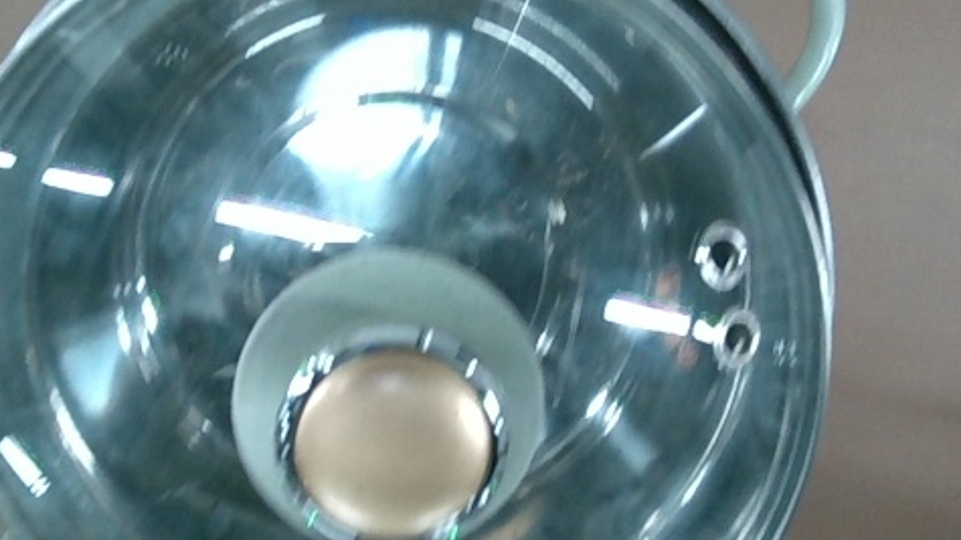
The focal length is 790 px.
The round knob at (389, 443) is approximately 3.8 cm in width.
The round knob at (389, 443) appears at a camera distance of 15.2 cm.
